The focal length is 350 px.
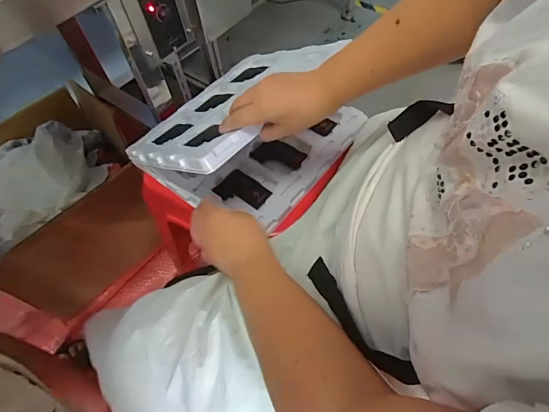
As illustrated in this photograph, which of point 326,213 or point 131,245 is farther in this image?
point 131,245

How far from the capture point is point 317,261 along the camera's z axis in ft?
1.180

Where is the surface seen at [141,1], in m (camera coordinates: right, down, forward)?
(-0.193, -0.297, 0.517)

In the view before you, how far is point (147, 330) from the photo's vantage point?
35.9 cm

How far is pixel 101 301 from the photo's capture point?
925mm

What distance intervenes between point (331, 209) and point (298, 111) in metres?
0.120

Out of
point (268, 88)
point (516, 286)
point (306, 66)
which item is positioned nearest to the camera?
point (516, 286)

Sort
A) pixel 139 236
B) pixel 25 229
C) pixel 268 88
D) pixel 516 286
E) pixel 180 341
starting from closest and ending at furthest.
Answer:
pixel 516 286 → pixel 180 341 → pixel 268 88 → pixel 25 229 → pixel 139 236

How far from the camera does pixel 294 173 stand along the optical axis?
22.12 inches

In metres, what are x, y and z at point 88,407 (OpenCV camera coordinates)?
(-0.290, 0.314, 0.559)

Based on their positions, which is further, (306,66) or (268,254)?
(306,66)

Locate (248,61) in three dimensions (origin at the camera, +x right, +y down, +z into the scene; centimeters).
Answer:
(-4.9, -28.0, 68.6)

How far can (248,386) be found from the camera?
317 mm

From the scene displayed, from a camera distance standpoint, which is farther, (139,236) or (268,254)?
(139,236)

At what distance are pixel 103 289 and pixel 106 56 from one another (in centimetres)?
60.4

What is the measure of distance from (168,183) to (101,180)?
13.52 inches

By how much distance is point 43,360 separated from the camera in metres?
0.635

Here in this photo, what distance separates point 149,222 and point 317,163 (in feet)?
1.724

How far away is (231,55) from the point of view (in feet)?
5.049

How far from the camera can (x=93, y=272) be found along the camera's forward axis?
0.882 m

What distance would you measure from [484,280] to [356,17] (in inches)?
72.05

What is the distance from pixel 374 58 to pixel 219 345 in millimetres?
316

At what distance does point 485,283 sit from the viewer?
13.4cm
